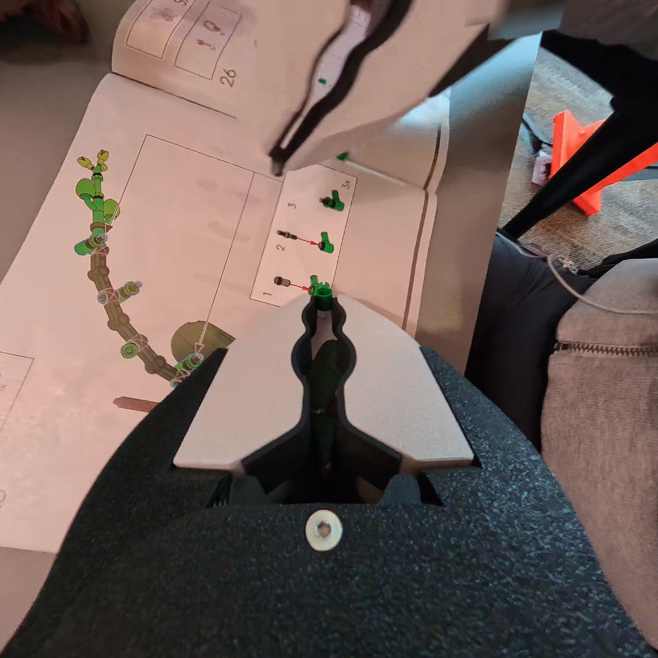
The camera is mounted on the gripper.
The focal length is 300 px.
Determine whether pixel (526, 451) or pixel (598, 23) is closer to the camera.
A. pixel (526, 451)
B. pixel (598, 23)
A
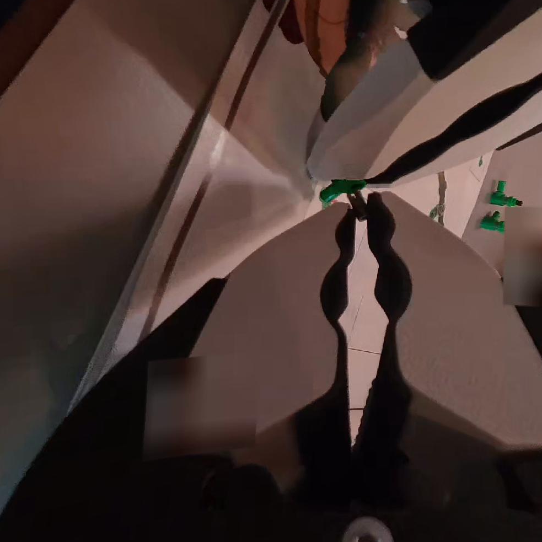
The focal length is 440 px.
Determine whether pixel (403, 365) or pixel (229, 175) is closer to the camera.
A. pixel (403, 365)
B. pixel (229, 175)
A
